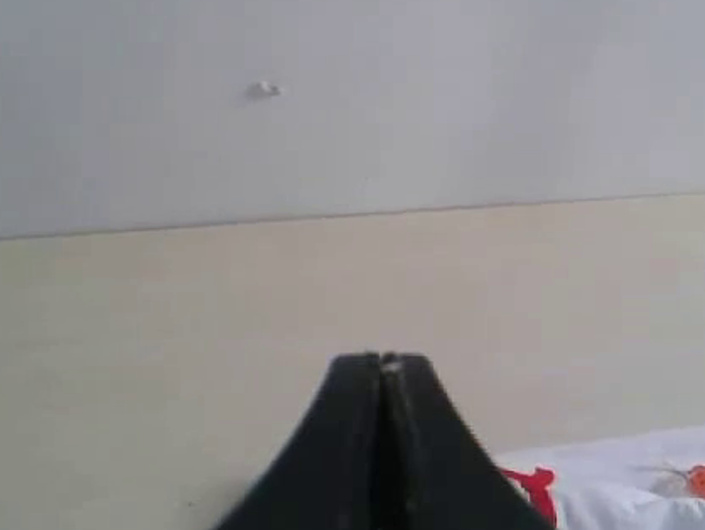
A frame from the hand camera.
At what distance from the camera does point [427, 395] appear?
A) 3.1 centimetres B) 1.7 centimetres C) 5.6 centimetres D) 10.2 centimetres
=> D
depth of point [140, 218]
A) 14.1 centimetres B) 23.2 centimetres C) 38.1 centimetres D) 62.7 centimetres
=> D
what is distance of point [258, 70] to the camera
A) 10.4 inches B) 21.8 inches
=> B
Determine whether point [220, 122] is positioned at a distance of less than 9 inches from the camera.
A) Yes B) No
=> B
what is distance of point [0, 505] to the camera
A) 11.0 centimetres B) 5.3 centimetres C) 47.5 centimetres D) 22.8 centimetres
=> C
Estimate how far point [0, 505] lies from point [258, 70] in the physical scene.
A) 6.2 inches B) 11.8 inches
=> B
